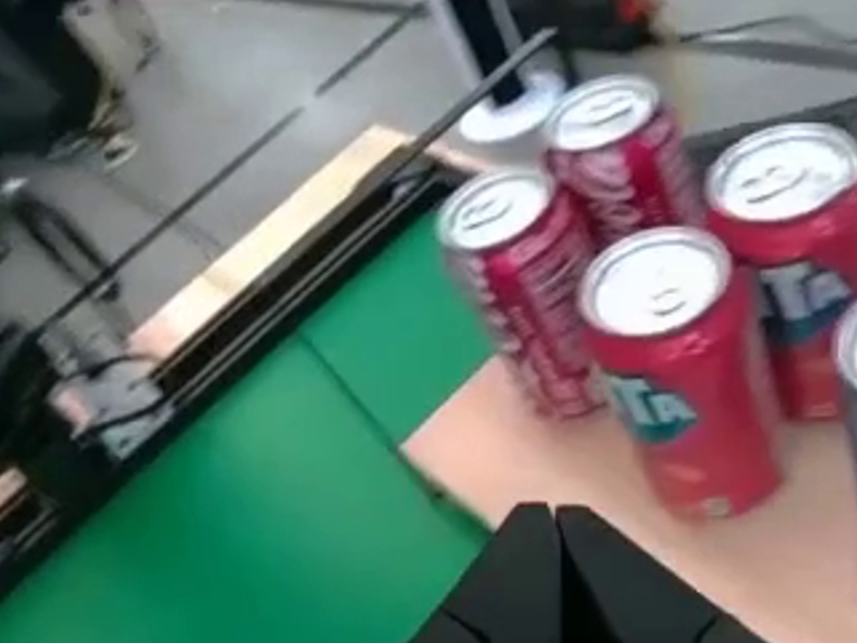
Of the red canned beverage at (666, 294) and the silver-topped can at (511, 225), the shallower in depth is the red canned beverage.
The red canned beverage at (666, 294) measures 0.057 metres across.
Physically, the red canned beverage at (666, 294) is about 0.126 metres in length.
